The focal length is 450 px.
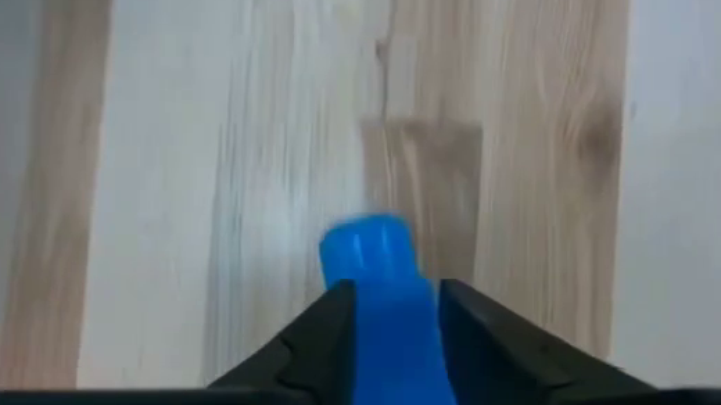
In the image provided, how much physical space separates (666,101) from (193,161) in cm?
15.5

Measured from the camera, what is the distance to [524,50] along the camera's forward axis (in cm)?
14.7

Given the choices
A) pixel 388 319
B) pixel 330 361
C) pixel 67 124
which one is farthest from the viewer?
pixel 67 124

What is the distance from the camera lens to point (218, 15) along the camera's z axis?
0.16 meters

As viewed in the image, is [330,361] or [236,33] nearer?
[330,361]

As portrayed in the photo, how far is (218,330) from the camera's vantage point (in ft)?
0.49

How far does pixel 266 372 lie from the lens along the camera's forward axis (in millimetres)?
62

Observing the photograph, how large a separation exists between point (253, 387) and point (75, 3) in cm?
16.5

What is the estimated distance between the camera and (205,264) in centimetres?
15.0

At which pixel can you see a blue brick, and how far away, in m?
(384,321), 0.112 m

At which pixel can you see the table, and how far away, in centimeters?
(193, 176), 15.3 centimeters

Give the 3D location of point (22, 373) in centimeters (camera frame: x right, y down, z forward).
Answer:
(-11.7, 6.0, 15.2)

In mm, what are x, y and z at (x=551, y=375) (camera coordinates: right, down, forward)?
(26, 24, 61)

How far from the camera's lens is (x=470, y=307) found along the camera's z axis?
87 mm

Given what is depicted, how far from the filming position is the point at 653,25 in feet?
0.47

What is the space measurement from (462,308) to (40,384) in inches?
5.97

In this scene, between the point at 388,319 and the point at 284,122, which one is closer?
the point at 388,319

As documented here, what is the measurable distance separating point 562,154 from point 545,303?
4.8 cm

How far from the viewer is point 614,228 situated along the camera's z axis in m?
0.14
